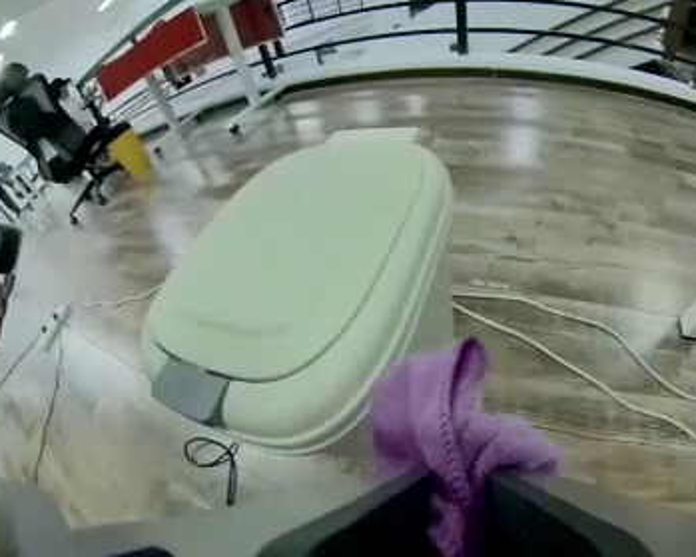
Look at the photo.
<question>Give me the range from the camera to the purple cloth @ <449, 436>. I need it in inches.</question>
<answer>3.7 in</answer>
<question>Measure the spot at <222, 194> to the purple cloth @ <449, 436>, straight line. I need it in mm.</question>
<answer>1427 mm</answer>
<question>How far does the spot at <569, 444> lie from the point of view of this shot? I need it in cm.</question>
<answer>35.4 cm</answer>
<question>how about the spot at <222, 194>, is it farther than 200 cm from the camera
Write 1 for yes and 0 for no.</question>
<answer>0</answer>
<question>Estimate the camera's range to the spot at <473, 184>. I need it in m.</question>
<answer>0.848 m</answer>
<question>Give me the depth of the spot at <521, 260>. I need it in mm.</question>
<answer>620 mm</answer>
